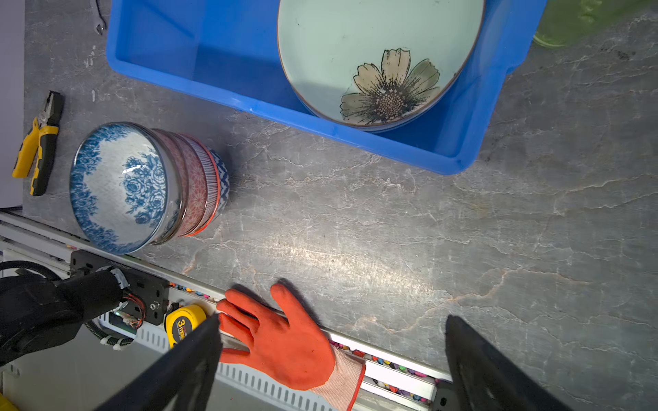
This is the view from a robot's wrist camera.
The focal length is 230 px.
(1) To keep a napkin apart from the blue plastic bin at pixel (199, 47), which side of the photo, right or left, should it be placed on?
Solution: right
(2) If you kept only the pixel columns with index below width / 2, would the part of the blue plastic bin at pixel (199, 47) still be visible?
Solution: yes
